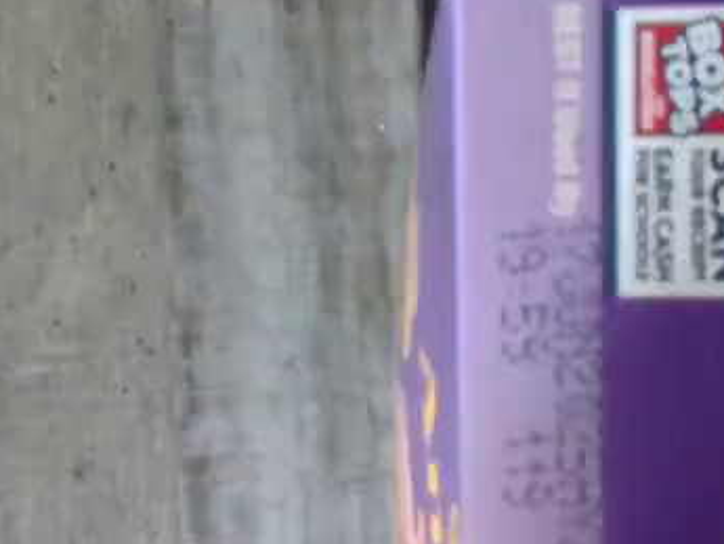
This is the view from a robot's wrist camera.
Operator: Between the spot at pixel x=22, y=507 and the spot at pixel x=275, y=500, how far is it, in millimetres? Roughly is fine.
Robot: 81
Operator: depth of the spot at pixel x=303, y=469
Measure in millimetres. Roughly is fine.
Robot: 405
Operator: Please report the distance between the lens and the spot at pixel x=387, y=475. Measure in millimetres. Roughly is fine.
Robot: 406
Operator: I want to know how far the spot at pixel x=267, y=463 is from the camera. Measure in millimetres. Roughly is fine.
Robot: 405
Operator: How long would a straight line from the spot at pixel x=263, y=82 to the spot at pixel x=303, y=469 be, in millimetres? Roughly is fine.
Robot: 125
Operator: What distance is there between the spot at pixel x=206, y=395 and the spot at pixel x=267, y=463, in millimetres? Roughly is fine.
Robot: 29
